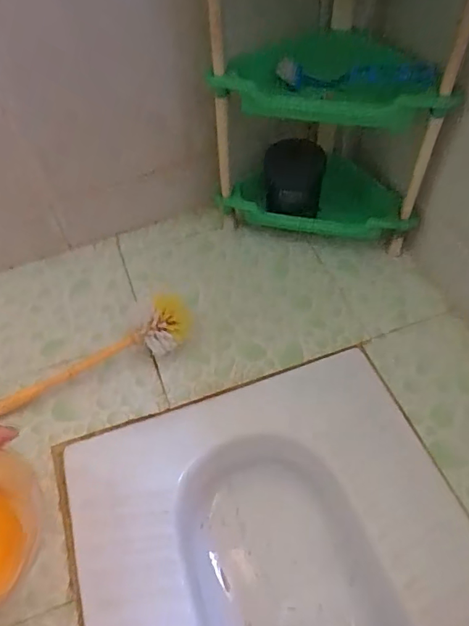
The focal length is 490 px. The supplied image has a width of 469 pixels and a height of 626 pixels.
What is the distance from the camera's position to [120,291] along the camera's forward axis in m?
0.80

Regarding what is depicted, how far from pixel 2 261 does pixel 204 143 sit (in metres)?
0.39

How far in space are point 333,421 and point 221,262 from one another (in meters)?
0.33

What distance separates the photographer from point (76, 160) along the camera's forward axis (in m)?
0.79

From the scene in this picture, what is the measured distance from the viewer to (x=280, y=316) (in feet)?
2.45

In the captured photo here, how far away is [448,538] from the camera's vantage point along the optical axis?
0.54 m

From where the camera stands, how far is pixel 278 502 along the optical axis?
656 millimetres

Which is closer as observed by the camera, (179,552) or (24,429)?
(179,552)

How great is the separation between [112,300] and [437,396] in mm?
503

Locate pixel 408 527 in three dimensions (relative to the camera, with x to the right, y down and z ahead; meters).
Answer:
(0.199, 0.245, 0.556)

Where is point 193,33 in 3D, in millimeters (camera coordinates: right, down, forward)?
(-50, -339, 591)

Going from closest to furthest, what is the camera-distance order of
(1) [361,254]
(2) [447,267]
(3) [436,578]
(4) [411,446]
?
(3) [436,578] < (4) [411,446] < (2) [447,267] < (1) [361,254]

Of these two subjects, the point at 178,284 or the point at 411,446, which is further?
the point at 178,284

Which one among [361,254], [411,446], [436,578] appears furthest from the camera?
[361,254]

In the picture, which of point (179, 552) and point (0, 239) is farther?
point (0, 239)

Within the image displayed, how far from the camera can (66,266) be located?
83.4cm

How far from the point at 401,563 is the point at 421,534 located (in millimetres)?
40

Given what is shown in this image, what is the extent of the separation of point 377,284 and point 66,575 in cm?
58.4

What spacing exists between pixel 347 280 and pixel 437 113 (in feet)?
0.90

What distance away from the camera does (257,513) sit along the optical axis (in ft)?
2.15

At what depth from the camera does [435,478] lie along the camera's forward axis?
1.917ft

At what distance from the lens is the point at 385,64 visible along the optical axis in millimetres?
667

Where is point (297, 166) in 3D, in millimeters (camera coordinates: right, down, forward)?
(102, -240, 796)
